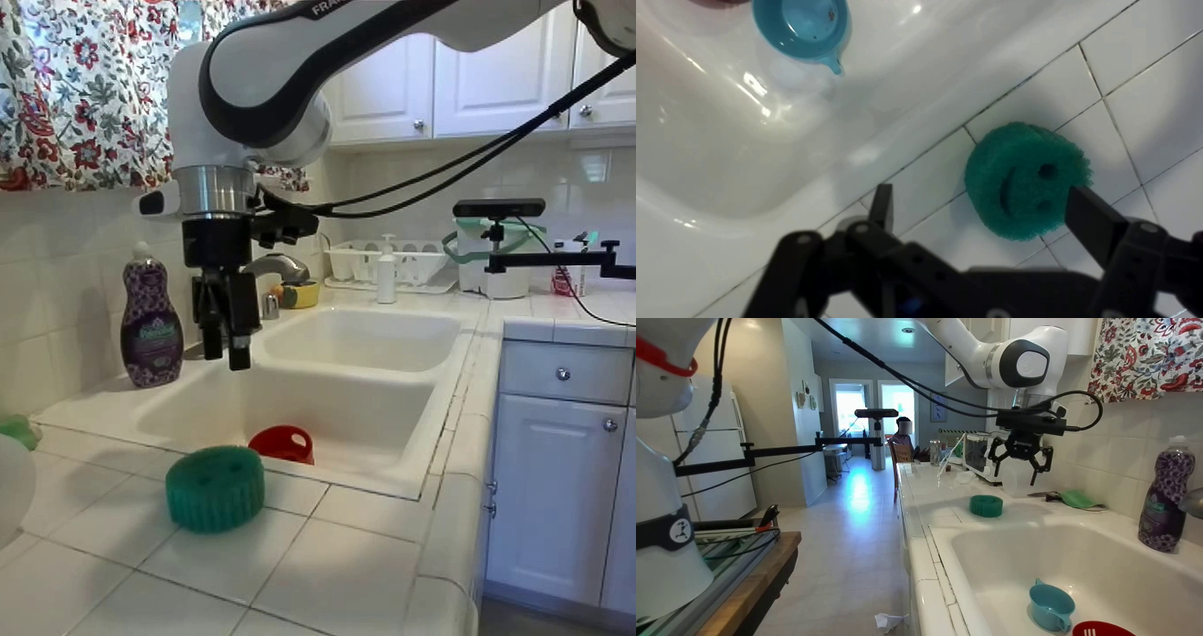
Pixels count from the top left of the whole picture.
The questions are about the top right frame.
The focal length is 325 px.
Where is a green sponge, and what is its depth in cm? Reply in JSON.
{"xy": [1027, 182], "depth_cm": 25.4}
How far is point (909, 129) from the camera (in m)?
0.27
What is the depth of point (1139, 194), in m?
0.33
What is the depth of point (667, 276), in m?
0.30
